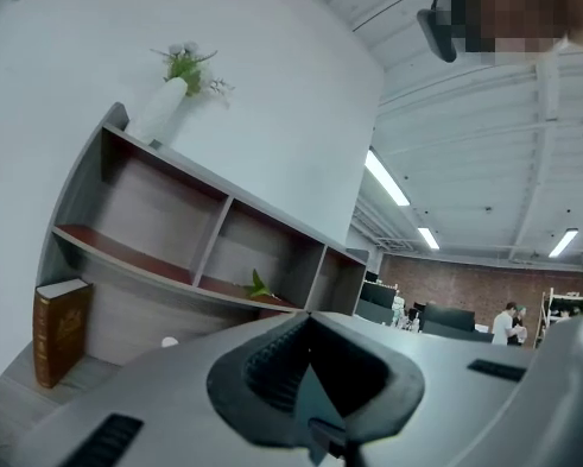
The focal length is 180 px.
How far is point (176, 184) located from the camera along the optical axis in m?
0.415

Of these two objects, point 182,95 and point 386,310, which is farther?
point 386,310

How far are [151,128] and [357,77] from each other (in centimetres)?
115.5

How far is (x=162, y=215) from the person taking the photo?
0.402 m

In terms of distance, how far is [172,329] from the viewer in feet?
1.376

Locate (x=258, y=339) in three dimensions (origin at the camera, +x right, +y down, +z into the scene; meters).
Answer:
(-0.017, 0.051, 0.081)

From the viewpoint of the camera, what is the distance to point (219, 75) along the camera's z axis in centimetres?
44.1

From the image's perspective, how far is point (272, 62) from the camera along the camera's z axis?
533 mm

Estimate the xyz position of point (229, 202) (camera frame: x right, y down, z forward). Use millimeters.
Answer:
(-132, -65, 369)

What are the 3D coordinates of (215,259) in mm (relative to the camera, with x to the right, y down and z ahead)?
(-213, 74, 485)

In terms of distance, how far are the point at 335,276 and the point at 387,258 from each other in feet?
17.166

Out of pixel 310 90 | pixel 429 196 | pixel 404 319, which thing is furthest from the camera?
pixel 429 196

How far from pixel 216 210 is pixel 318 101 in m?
0.656

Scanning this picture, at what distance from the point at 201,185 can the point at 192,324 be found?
0.380 m

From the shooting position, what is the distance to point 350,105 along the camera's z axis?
0.793 metres

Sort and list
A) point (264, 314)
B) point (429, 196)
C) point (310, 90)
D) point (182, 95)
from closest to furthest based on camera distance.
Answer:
point (182, 95), point (264, 314), point (310, 90), point (429, 196)

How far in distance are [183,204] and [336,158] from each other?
630 millimetres

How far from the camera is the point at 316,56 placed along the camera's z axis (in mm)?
650

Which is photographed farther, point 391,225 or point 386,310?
point 391,225

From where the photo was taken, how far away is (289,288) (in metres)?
0.579

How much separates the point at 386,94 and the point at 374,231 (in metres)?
3.532

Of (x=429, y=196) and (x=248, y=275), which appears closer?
(x=248, y=275)

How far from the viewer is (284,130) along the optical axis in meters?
0.589
